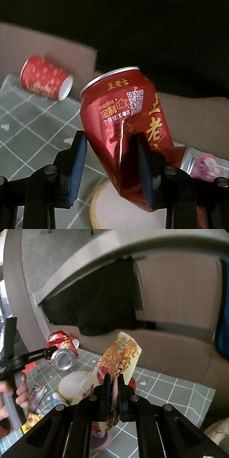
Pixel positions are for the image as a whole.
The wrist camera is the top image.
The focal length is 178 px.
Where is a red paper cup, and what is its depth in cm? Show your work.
Position in the image: (47, 82)
Opposite edges: (38, 95), (54, 63)
Span in pixels = √((54 - 38)² + (95 - 63)²) = 36 px
Actual span ≈ 6.5 cm
Depth = focal length × actual span / span in pixels = 178 × 6.5 / 36 = 32.1 cm
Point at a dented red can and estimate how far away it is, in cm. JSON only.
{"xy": [128, 125], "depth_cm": 11.2}
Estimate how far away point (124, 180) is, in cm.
10.3
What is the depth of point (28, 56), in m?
0.368
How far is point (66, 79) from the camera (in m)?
0.311
